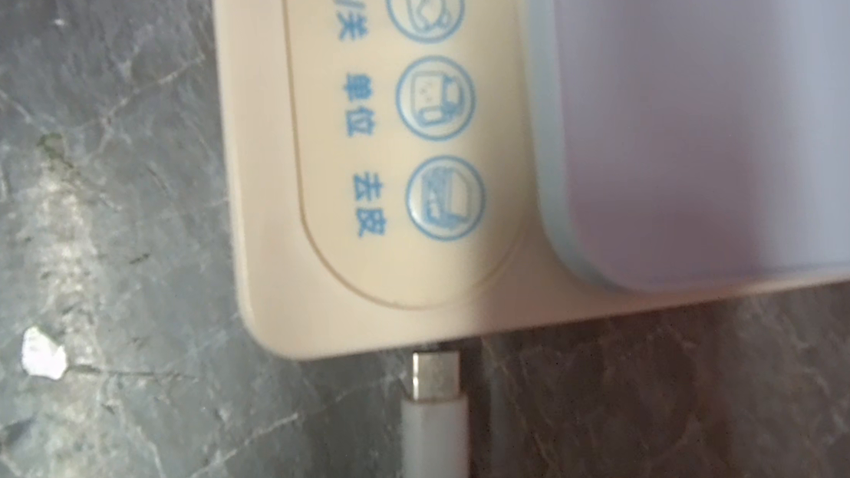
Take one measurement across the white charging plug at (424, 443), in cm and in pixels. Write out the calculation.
Physical size ≈ 1.1 cm
Opposite edges: (401, 443), (469, 443)
Size in pixels = 469 - 401 = 68 px
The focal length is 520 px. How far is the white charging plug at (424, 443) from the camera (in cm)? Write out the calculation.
Depth = focal length · physical size / size in pixels = 520 · 1.1 / 68 = 8.4 cm
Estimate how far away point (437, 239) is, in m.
0.079
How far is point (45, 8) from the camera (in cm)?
9.1
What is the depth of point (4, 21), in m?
0.090
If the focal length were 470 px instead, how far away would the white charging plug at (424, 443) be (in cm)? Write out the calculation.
Depth = focal length · physical size / size in pixels = 470 · 1.1 / 68 = 7.6 cm
